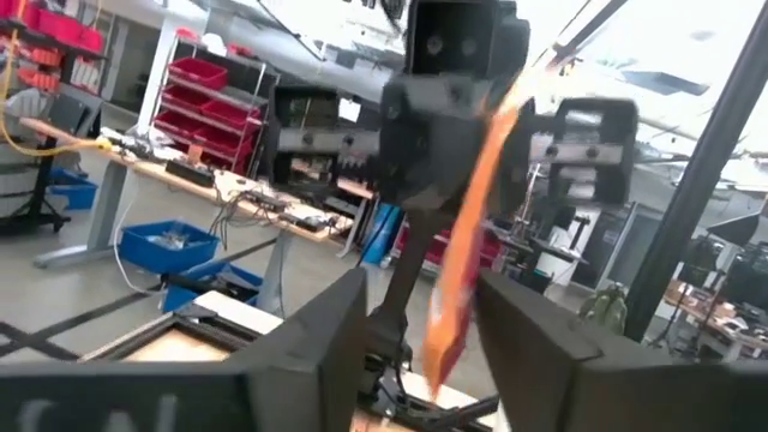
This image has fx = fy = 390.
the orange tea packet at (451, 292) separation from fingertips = 0.010 metres
